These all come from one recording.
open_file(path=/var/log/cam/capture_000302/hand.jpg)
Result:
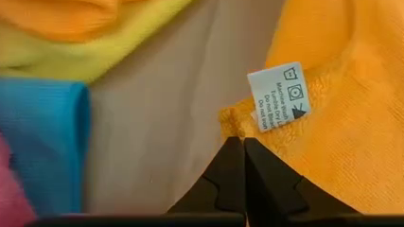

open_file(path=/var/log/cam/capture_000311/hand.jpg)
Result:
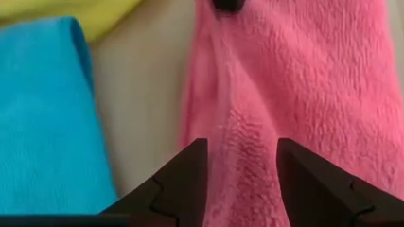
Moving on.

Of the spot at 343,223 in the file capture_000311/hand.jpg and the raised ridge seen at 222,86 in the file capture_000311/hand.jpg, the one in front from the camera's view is the spot at 343,223 in the file capture_000311/hand.jpg.
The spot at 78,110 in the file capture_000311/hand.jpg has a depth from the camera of 14.8 cm.
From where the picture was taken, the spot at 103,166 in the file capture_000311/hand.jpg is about 14.0 cm away.
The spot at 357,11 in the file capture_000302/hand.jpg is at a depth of 19.1 cm.
